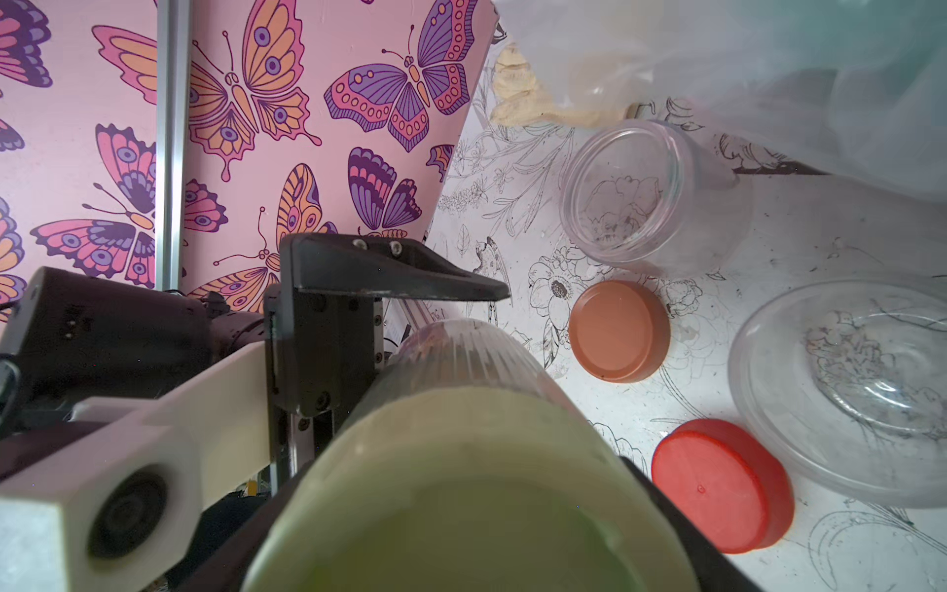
1. To drag the emptied jar away from the centre of the photo, which way should it be pulled, right or left?
right
2. For an observer way out past the emptied jar and the brown lid located at <619, 325>, facing the camera, which would be the background object, the brown lid located at <619, 325> or the emptied jar?
the emptied jar
3. If this photo were rotated 180 degrees, which side would the emptied jar be on, left or right?
left
4. Viewing this photo on a small screen that starts at the top and scrolls down, which of the brown lid located at <619, 325> or the emptied jar comes into view last?
the brown lid
